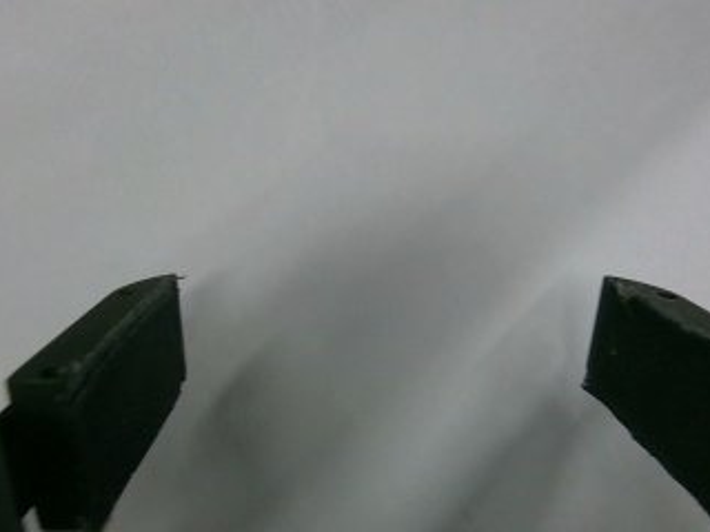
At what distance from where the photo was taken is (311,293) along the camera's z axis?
0.133 m

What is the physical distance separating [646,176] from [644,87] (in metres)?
0.036

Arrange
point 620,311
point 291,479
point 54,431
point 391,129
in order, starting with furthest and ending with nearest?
1. point 391,129
2. point 291,479
3. point 620,311
4. point 54,431

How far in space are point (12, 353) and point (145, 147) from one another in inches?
2.86

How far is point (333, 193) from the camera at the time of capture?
146 mm

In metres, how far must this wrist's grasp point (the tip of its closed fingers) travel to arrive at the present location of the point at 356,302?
0.020

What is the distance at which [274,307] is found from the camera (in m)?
0.132

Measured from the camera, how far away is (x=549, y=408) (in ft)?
0.394

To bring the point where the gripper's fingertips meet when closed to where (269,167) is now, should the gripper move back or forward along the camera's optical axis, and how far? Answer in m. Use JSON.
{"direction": "forward", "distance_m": 0.037}

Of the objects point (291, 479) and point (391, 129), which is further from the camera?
point (391, 129)

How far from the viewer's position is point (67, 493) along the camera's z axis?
6.3cm

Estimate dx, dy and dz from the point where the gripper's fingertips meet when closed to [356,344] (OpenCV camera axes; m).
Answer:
(-0.007, 0.013, 0.014)

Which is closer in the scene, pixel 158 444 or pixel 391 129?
pixel 158 444

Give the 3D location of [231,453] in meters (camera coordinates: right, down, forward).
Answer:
(-0.030, 0.046, 0.117)

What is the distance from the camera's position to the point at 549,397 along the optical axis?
12.1 centimetres

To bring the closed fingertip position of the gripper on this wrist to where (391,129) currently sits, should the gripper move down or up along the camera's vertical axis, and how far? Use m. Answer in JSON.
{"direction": "up", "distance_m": 0.051}

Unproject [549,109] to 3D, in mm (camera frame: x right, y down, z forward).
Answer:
(63, -51, 157)

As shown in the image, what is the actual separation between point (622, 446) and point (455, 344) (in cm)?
4.5

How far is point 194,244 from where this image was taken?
140mm

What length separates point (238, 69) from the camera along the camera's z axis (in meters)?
0.166

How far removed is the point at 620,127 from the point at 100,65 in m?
0.176

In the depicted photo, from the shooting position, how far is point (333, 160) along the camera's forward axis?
15.0cm

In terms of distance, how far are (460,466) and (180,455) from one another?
68 mm

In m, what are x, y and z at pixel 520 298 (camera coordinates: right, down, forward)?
(0.045, 0.009, 0.131)

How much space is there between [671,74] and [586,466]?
131mm

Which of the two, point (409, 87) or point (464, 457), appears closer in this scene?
point (464, 457)

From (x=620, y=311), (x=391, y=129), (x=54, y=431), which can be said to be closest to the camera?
(x=54, y=431)
